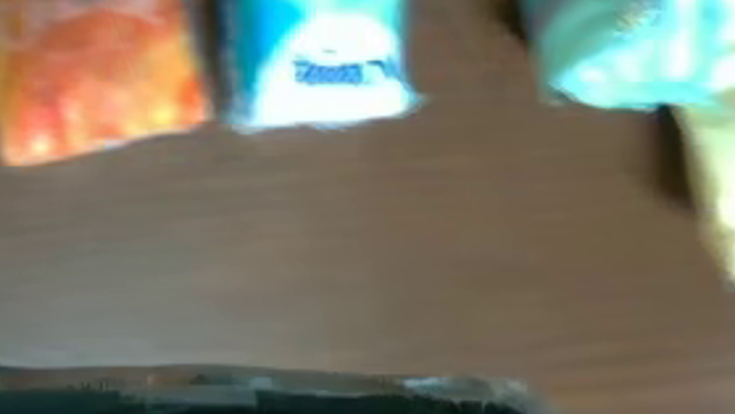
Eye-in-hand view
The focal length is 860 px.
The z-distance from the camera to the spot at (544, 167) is 28.8 cm.
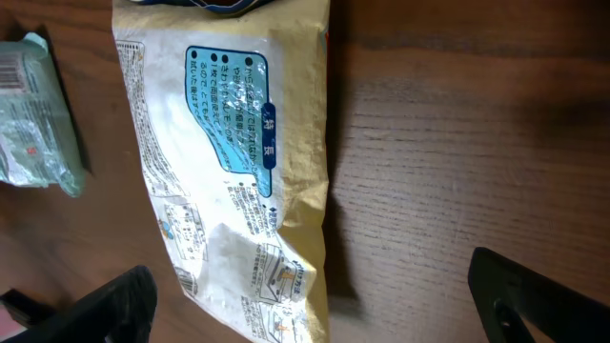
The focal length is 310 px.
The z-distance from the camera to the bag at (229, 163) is 13.4 cm.
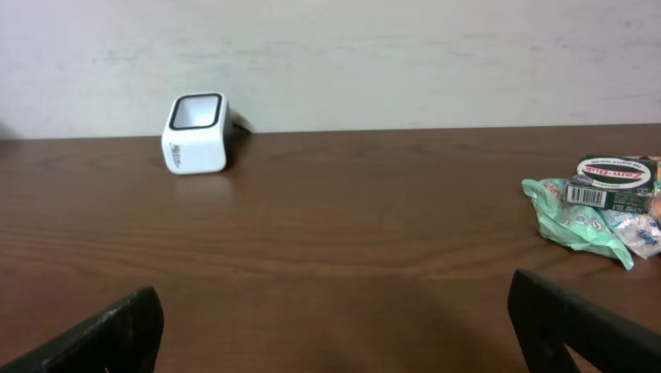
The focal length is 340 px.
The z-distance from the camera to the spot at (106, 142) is 60.9 cm.
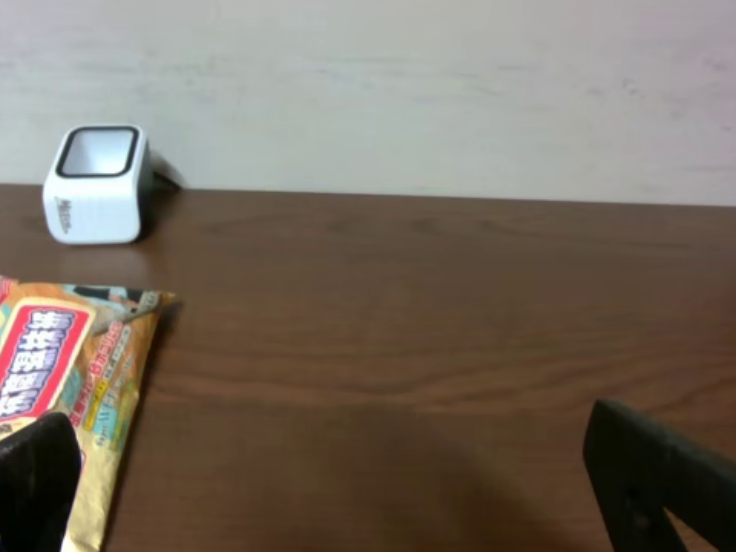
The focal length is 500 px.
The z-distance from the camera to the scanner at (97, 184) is 44.0 cm.
